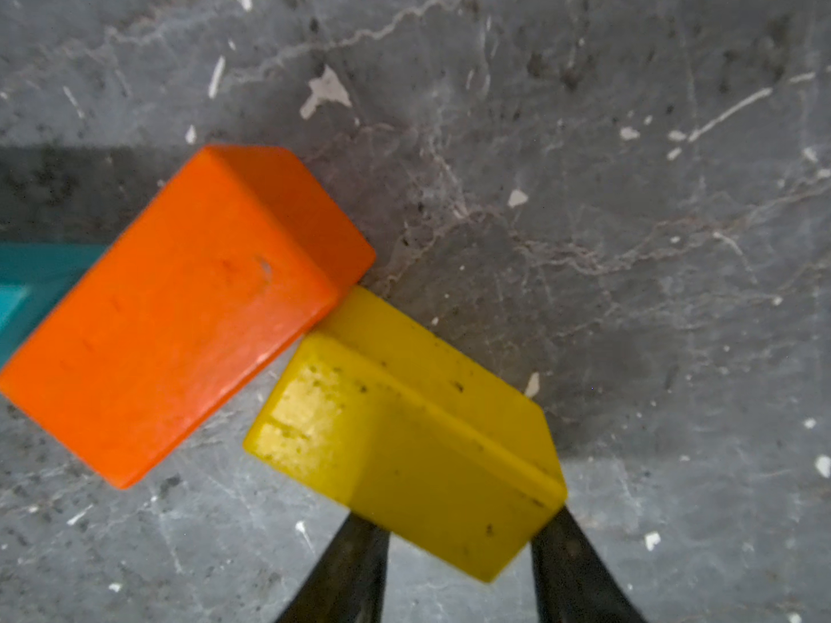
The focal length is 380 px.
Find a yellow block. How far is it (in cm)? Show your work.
Position in the image: (406, 441)
Endpoints: (291, 361), (550, 521)
Span in the image = sqrt((550 - 291)**2 + (521 - 361)**2) = 304 px
Actual span ~ 5.7 cm
Distance from the camera = focal length * actual span / span in the image = 380 * 5.7 / 304 = 7.1 cm
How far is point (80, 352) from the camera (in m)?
0.07
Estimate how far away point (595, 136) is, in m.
0.08
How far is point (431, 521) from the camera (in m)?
0.07
